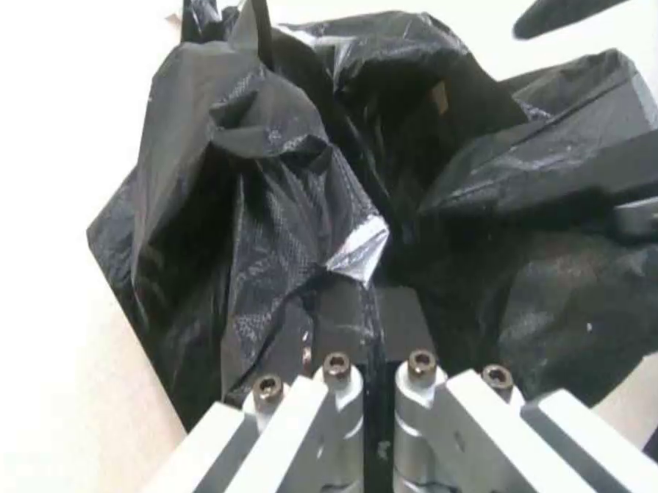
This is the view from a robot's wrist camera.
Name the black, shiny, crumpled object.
It is a black plastic bag.
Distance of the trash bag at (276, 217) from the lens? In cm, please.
9.3 cm
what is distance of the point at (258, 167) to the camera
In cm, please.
9.4 cm
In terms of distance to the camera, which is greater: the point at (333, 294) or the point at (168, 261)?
The point at (168, 261)
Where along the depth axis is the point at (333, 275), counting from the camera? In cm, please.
9.2 cm
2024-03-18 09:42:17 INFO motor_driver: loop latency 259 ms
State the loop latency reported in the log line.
259 ms
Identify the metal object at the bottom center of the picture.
It is the gripper, with its silver metal fingers.
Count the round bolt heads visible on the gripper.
There are four bolt heads.
